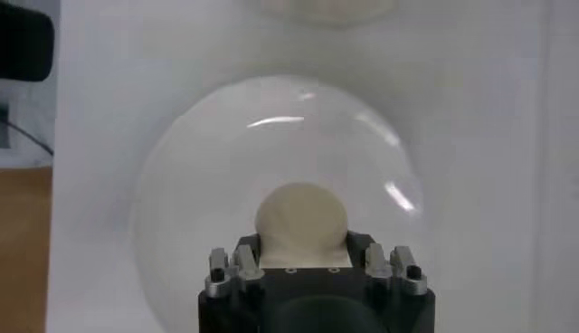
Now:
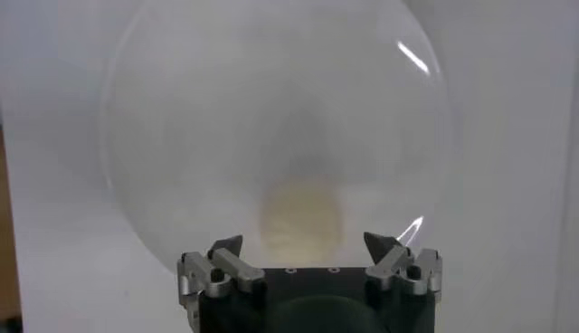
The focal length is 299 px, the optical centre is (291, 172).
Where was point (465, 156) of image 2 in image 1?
[442, 240]
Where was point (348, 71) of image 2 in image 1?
[338, 169]
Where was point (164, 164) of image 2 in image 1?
[178, 246]
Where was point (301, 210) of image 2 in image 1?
hidden
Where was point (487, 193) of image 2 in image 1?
[463, 274]
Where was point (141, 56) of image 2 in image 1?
[168, 161]
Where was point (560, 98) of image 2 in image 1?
[526, 190]
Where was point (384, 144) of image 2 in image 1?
[368, 230]
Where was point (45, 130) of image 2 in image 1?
[84, 216]
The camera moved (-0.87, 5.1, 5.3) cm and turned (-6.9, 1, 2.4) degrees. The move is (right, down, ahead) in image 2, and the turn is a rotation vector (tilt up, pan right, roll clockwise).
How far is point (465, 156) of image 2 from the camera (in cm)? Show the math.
In image 1: (442, 240)
Lens distortion: small
Corrected for the turn = (442, 240) rotated by (6.9, -1, -2.4) degrees = (435, 197)
Shift in y = 197 - 156 = 41 px
Pixels from centre = 197 - 172 = 25 px
Depth = (focal length * move down - pixels from centre * move ahead) / shift = (299 * 5.1 - 25 * 5.3) / 41 = (1524.9 - 132.5) / 41 = 1392.4 / 41 = 34.0 cm
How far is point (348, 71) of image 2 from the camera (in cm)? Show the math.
In image 1: (338, 169)
Lens distortion: small
Corrected for the turn = (338, 169) rotated by (6.9, -1, -2.4) degrees = (332, 131)
Shift in y = 131 - 71 = 60 px
Pixels from centre = 131 - 172 = -41 px
Depth = (focal length * move down - pixels from centre * move ahead) / shift = (299 * 5.1 - (-41) * 5.3) / 60 = (1524.9 - (-217.3)) / 60 = 1742.2 / 60 = 29.0 cm
